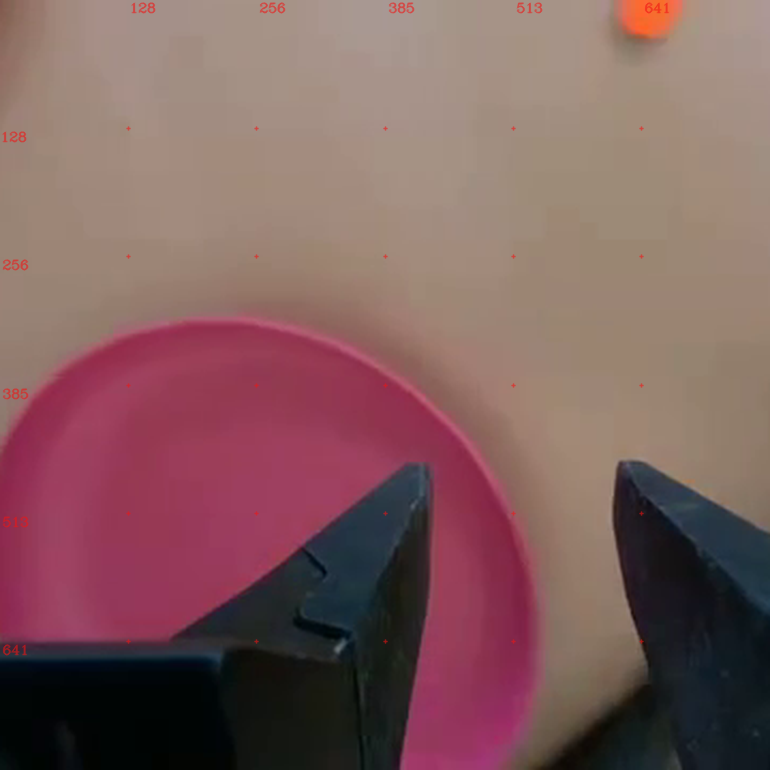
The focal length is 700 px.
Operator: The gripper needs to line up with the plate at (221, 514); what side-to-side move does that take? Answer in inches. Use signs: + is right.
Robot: -5
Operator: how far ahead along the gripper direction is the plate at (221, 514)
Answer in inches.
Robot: 8
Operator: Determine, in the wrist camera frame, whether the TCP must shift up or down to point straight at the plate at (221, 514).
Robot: down
